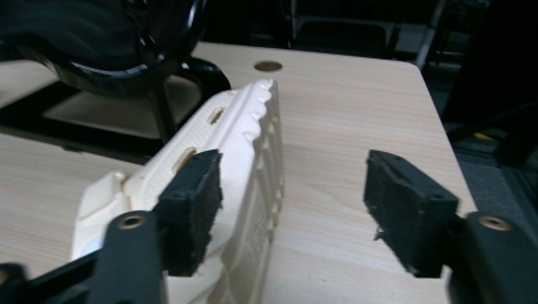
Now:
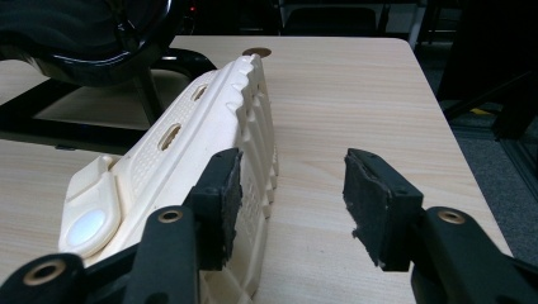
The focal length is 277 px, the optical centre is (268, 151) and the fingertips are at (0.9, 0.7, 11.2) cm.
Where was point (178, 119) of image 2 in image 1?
[193, 143]
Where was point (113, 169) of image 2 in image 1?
[125, 187]
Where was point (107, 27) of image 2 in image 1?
[127, 37]
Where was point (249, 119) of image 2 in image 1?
[263, 146]
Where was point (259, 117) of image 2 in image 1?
[272, 142]
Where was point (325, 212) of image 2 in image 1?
[328, 238]
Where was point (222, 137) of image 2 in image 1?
[239, 167]
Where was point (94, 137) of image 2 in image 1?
[103, 142]
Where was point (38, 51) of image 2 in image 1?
[57, 57]
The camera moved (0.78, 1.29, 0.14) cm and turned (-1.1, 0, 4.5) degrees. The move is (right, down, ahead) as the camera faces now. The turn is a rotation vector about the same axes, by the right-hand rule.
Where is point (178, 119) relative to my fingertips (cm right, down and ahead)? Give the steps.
Same point in image 1: (193, 143)
Lens distortion: small
Corrected for the turn = (193, 143) rotated by (1.1, 0, -4.5) degrees = (192, 144)
Disparity in y = 144 - 119 = 25 px
Pixels from centre = 144 - 151 = -7 px
Depth = (focal length · move down - pixels from centre · move ahead) / disparity = (277 · 1.29 - (-7) · 0.14) / 25 = (357.33 - (-0.98)) / 25 = 358.31 / 25 = 14.3 cm
Right of the camera = (x - centre x) · depth / focal length = (178 - 268) · 14.3 / 277 = -4.6 cm
Down from the camera = (y - centre y) · depth / focal length = (119 - 151) · 14.3 / 277 = -1.7 cm
From the fingertips = (right, down, depth) - fingertips = (-4.6, -1.7, 14.3) - (0.9, 0.7, 11.2) = (-5.5, -2.4, 3.1) cm
Between the fingers? no
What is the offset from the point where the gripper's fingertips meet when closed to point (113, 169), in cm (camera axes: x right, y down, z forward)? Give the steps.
Same point in image 1: (125, 187)
Lens distortion: small
Corrected for the turn = (125, 187) rotated by (1.1, 0, -4.5) degrees = (128, 193)
Disparity in y = 193 - 169 = 24 px
Pixels from centre = 193 - 151 = 42 px
Depth = (focal length · move down - pixels from centre · move ahead) / disparity = (277 · 1.29 - 42 · 0.14) / 24 = (357.33 - 5.88) / 24 = 351.45 / 24 = 14.6 cm
Right of the camera = (x - centre x) · depth / focal length = (113 - 268) · 14.6 / 277 = -8.2 cm
Down from the camera = (y - centre y) · depth / focal length = (169 - 151) · 14.6 / 277 = 0.9 cm
From the fingertips = (right, down, depth) - fingertips = (-8.2, 0.9, 14.6) - (0.9, 0.7, 11.2) = (-9.1, 0.2, 3.4) cm
Between the fingers? no
